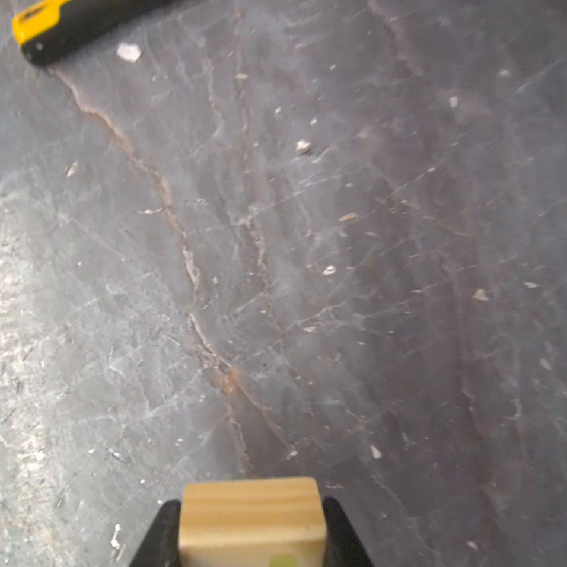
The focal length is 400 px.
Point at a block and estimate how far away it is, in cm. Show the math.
Location: (252, 525)
Endpoints: (180, 556), (324, 546)
Size in pixels = √((324 - 180)² + (556 - 546)²) = 144 px
Actual size ≈ 2.9 cm
Depth = focal length · actual size / size in pixels = 400 · 2.9 / 144 = 8.1 cm
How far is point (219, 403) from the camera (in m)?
0.15
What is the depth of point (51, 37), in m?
0.13
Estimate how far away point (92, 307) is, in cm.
14.5
